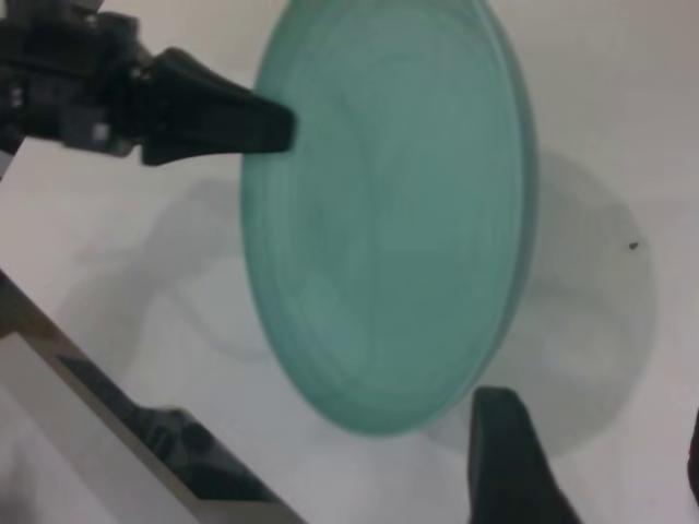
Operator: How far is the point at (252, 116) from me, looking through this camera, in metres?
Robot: About 0.370 metres.
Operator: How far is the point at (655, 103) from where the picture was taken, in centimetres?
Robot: That's 39.8 centimetres.
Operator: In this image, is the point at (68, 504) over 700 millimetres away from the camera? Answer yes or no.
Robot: yes
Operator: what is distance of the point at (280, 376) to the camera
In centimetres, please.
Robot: The camera is 48.3 centimetres from the point at (280, 376).
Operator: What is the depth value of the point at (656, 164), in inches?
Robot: 15.2 inches or so.
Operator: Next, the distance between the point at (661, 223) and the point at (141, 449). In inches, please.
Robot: 46.8 inches or so.
